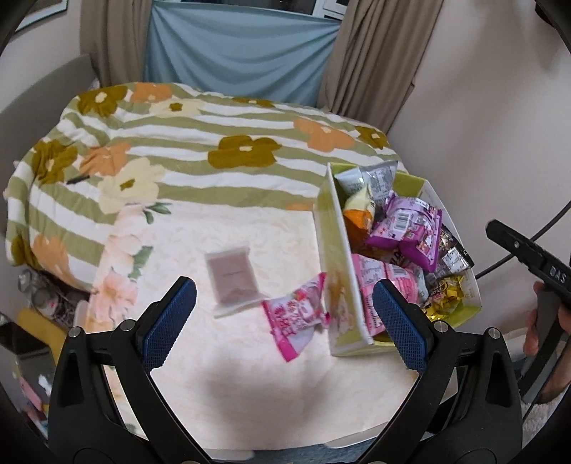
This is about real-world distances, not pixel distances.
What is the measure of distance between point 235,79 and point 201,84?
9.49 inches

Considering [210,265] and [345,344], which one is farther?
[210,265]

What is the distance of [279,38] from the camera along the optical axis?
3.408 feet

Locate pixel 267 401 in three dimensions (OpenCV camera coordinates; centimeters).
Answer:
(-2.6, 25.4, 22.7)

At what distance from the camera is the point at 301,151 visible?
88.4 cm

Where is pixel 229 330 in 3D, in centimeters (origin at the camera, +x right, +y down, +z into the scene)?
(-8.2, 16.3, 28.4)

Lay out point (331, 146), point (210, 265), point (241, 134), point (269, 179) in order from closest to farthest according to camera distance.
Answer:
1. point (210, 265)
2. point (269, 179)
3. point (241, 134)
4. point (331, 146)

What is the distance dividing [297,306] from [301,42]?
1470 mm

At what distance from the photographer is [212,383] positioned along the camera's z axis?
0.228 m

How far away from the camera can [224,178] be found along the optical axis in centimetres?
70.4

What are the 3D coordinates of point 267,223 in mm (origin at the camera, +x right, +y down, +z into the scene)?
(-34, 9, 421)

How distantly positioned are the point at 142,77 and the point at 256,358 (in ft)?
5.340

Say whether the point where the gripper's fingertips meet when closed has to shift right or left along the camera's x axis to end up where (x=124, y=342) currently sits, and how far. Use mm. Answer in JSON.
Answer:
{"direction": "left", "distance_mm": 57}

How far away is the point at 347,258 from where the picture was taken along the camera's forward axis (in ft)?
0.862

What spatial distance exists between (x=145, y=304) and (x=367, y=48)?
4.866 feet

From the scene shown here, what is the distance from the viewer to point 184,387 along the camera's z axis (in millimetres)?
213

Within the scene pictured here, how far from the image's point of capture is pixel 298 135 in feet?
3.036

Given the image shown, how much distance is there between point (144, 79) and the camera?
107.5cm

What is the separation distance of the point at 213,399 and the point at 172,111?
107.6 centimetres

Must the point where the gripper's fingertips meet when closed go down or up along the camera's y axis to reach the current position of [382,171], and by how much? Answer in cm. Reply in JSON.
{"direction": "up", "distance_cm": 11.5}

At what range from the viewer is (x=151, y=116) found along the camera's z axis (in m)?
0.805

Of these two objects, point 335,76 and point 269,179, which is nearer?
point 269,179

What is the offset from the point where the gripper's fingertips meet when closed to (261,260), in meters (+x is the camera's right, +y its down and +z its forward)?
(-0.041, 0.036, 0.236)

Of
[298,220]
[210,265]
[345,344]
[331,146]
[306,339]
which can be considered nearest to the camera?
[345,344]

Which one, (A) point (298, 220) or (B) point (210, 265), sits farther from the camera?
(A) point (298, 220)

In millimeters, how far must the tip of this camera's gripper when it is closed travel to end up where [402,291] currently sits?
179

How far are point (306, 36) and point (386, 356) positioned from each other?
1575 millimetres
